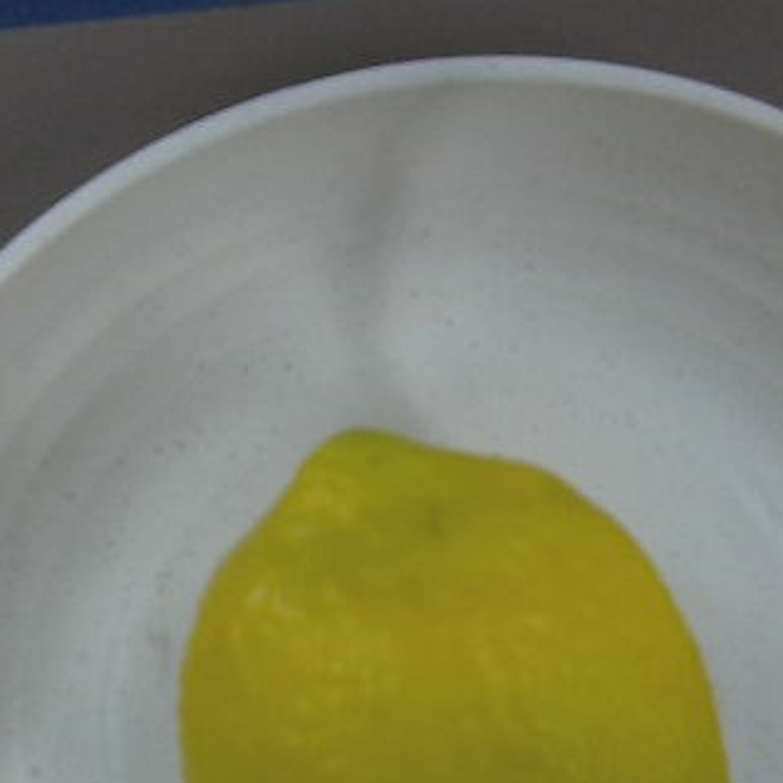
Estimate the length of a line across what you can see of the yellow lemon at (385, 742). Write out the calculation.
Actual size ≈ 6.7 cm
Edge pixels: (182, 742), (720, 742)
Size in the image = 720 - 182 = 538 px
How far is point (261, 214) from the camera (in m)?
0.160
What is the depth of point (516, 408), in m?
0.175
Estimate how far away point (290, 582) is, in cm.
13.2
